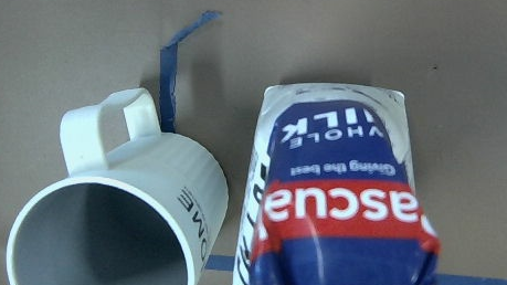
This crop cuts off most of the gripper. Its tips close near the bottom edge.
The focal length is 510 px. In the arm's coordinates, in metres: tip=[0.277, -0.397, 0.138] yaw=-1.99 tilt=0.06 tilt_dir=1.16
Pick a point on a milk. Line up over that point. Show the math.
Milk: at (337, 208)
Where the gripper would land: (326, 283)
Gap right in the image: about 0.004 m
Gap up in the image: about 0.028 m
Image right, in the arm's axes = (cos(yaw), sin(yaw)) = (cos(-1.99), sin(-1.99)) = (-0.407, -0.913)
Image up, in the arm's axes = (-sin(yaw), cos(yaw)) = (0.913, -0.407)
Move = gap right * image right + gap up * image up = 0.004 * (-0.407, -0.913) + 0.028 * (0.913, -0.407) = (0.024, -0.015) m
Target = tip + move = (0.277, -0.397) + (0.024, -0.015) = (0.301, -0.412) m
Length of the move = sqrt(0.024^2 + (-0.015)^2) = 0.028 m
Lined up before moving (within 0.02 m)? 0.028 >= 0.02, so no
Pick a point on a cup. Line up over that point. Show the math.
Cup: at (114, 260)
Where the gripper would land: (326, 283)
Gap right in the image: about -0.117 m
Gap up in the image: about -0.042 m (measured parallel to the ground, though from here the point appears above the landing spot)
Image right, in the arm's axes = (cos(yaw), sin(yaw)) = (cos(-1.99), sin(-1.99)) = (-0.407, -0.913)
Image up, in the arm's axes = (-sin(yaw), cos(yaw)) = (0.913, -0.407)
Move = gap right * image right + gap up * image up = -0.117 * (-0.407, -0.913) + (-0.042) * (0.913, -0.407) = (0.009, 0.124) m
Target = tip + move = (0.277, -0.397) + (0.009, 0.124) = (0.286, -0.273) m
Length of the move = sqrt(0.009^2 + 0.124^2) = 0.124 m
Lined up before moving (within 0.02 m)? 0.124 >= 0.02, so no
